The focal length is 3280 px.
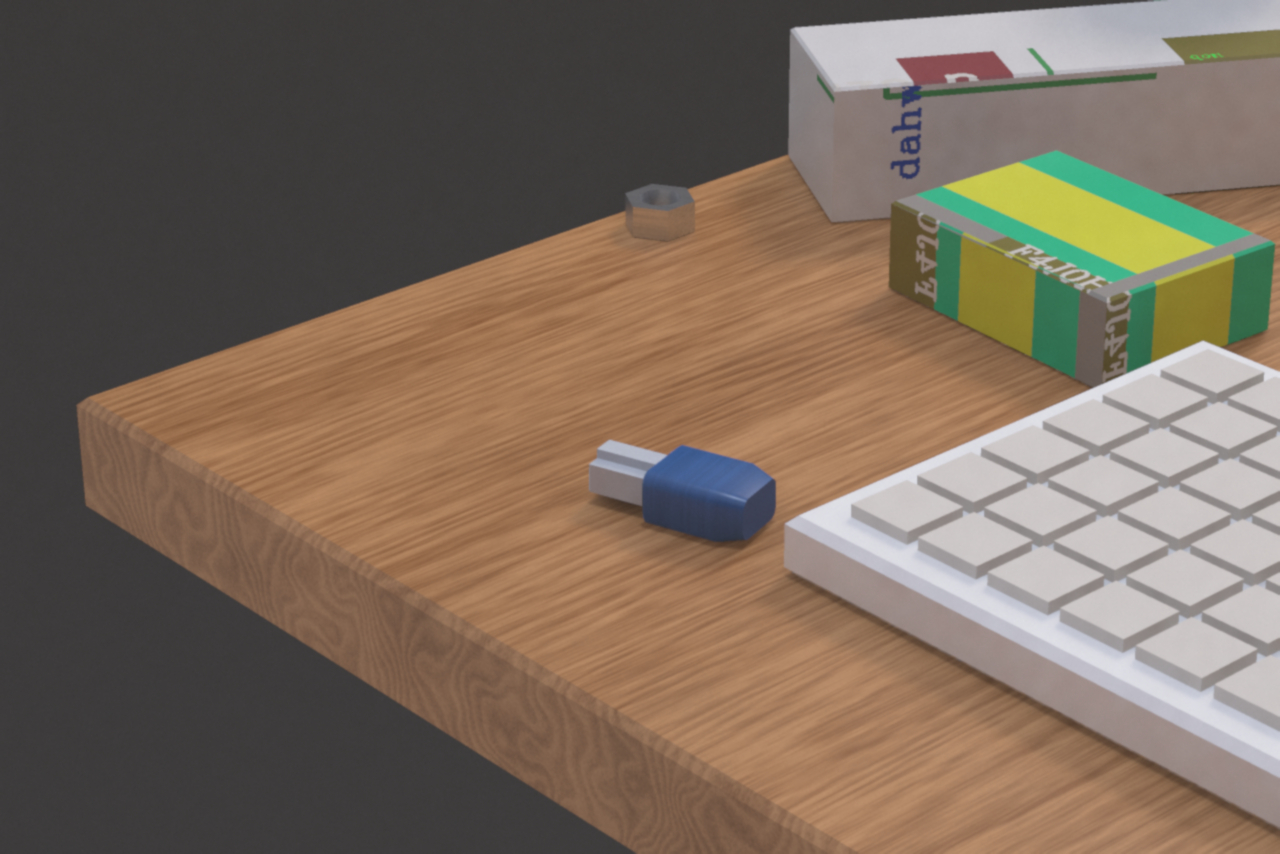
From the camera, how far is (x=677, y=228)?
82.9 centimetres

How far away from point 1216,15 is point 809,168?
11.7 centimetres

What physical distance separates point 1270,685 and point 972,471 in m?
0.098

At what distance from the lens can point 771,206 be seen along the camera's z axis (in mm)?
849

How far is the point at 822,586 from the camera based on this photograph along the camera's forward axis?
2.180 ft

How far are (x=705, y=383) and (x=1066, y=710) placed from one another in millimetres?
163

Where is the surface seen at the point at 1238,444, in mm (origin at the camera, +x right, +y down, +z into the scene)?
(126, 4, 688)

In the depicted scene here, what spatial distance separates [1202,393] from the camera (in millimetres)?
713

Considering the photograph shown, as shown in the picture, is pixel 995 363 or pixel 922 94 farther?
pixel 922 94

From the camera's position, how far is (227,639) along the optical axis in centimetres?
126.1

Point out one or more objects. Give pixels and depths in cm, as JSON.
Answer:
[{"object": "plug", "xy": [687, 489], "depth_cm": 68.3}]

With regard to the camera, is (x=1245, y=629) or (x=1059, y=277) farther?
(x=1059, y=277)

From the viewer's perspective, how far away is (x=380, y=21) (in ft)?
3.967

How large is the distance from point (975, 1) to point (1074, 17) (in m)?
0.569

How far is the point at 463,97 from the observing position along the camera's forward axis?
124.9cm

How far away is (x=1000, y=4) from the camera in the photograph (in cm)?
144.2

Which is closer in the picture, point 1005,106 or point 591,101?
point 1005,106

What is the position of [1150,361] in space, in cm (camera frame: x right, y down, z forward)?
(11.8, -1.5, 75.5)
